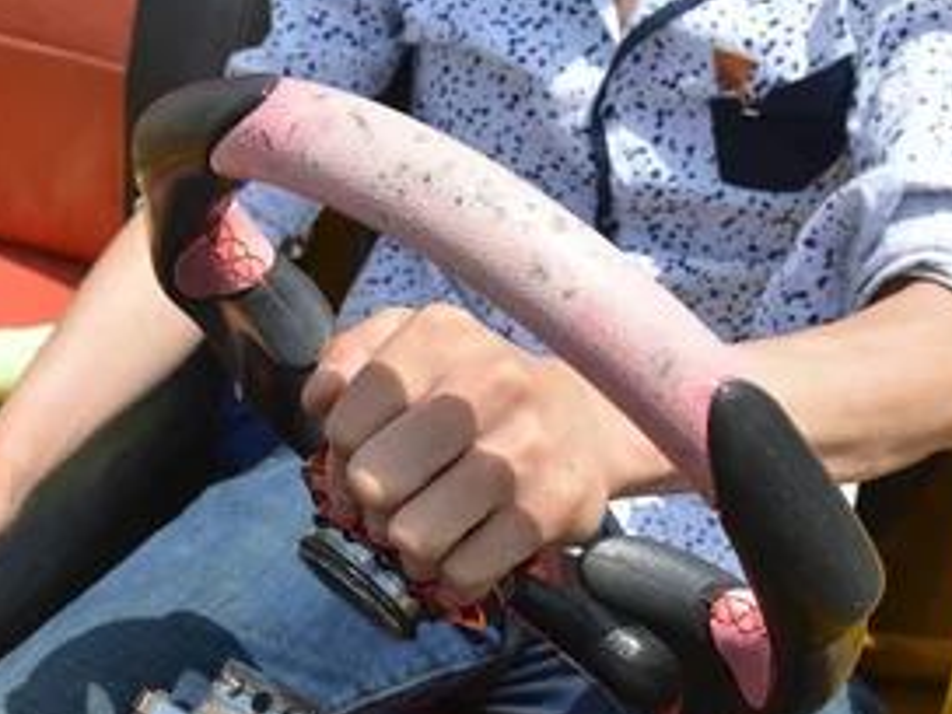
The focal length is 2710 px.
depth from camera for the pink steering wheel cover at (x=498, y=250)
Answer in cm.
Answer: approx. 98cm
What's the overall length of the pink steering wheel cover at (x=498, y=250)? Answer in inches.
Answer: approx. 8in
